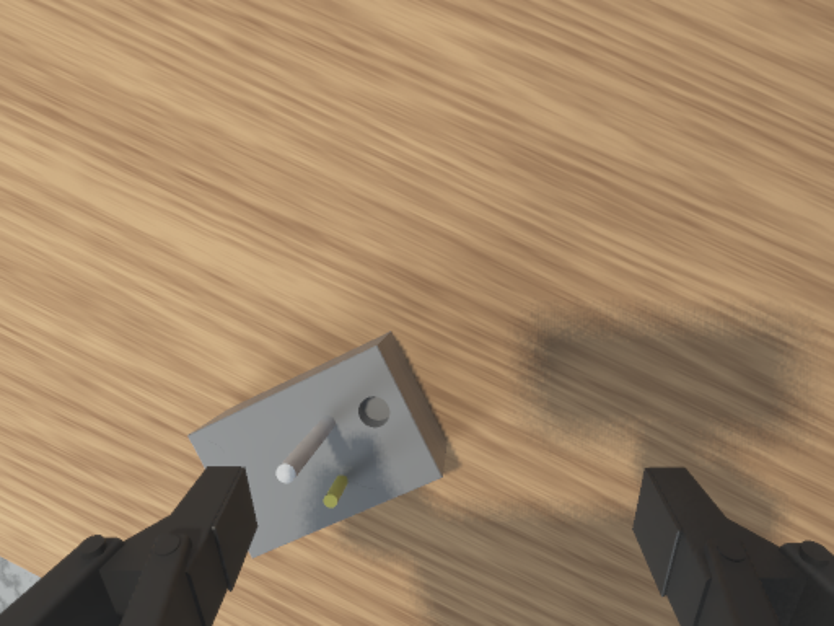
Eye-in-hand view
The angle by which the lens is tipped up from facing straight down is 9 deg.
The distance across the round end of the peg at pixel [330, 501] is 0.2 inches.
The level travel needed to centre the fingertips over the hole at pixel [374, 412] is 1.3 inches.
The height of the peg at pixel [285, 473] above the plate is 2.0 inches.
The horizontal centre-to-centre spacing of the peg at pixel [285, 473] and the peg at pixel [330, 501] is 1.0 inches.
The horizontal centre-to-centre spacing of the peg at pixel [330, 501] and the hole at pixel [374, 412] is 1.3 inches.
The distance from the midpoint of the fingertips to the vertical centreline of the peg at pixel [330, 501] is 2.4 inches.
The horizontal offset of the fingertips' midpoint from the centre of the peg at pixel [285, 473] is 2.1 inches.
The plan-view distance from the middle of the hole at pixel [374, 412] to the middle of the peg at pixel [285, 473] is 0.8 inches.
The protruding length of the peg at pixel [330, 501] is 0.7 inches.
